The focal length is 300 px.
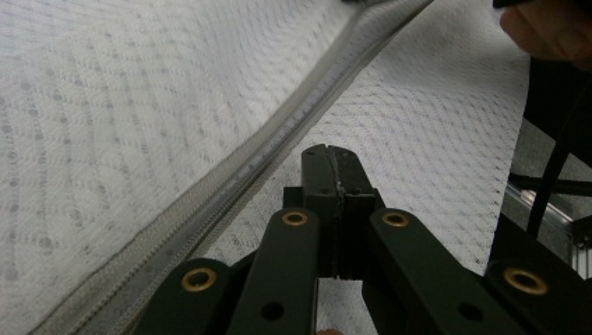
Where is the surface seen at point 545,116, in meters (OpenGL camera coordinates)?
(0.942, 0.194, -1.136)

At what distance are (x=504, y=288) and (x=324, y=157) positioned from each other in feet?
0.198

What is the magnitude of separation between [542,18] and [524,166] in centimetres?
144.9

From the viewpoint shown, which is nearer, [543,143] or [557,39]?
[557,39]

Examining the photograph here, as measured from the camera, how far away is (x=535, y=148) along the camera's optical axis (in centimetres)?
138.2

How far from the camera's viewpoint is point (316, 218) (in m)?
0.073

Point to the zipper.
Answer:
(300, 119)

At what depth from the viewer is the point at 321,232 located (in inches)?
3.19

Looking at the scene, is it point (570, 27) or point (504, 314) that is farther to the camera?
point (570, 27)

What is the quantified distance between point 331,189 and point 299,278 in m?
0.031

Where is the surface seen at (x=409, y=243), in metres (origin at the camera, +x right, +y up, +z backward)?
(0.023, -0.016, -0.062)

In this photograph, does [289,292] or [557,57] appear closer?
[289,292]

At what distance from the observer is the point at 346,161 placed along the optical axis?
0.096 m

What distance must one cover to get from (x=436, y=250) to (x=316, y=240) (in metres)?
0.024

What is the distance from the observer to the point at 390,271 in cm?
6.0

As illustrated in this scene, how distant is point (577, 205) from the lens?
3.822 ft

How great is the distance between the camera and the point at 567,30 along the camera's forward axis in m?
0.150

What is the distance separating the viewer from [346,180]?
0.274ft
